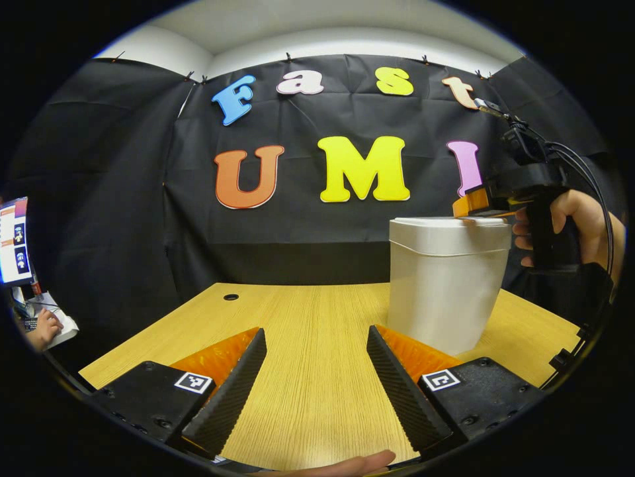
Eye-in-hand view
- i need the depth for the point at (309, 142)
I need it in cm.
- 73.7 centimeters.
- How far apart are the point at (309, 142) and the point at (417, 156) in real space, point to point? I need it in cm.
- 42.9 centimeters.
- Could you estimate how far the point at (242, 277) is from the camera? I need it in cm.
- 76.0 centimeters.
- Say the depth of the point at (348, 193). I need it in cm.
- 73.3 centimeters.
